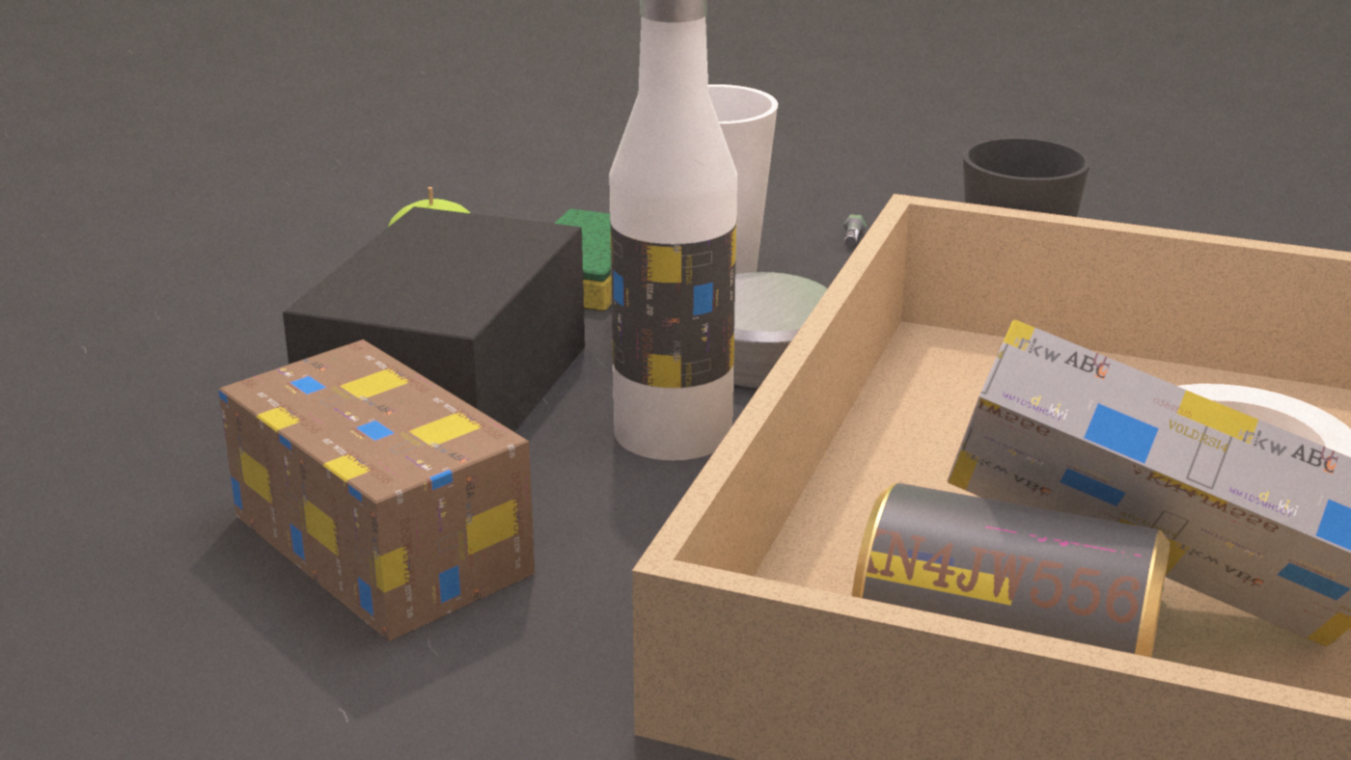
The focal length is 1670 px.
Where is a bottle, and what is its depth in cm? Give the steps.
Position in the image: (673, 249)
Edges: (610, 230), (735, 230)
Size in pixels = 735 − 610 = 125 px
Real size ≈ 5.9 cm
Depth = focal length × real size / size in pixels = 1670 × 5.9 / 125 = 78.8 cm
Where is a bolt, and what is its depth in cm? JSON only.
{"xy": [853, 229], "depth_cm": 106.1}
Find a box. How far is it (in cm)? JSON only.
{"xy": [457, 306], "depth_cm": 80.8}
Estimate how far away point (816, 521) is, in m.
0.766
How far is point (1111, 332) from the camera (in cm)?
91.5
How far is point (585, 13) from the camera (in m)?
1.554
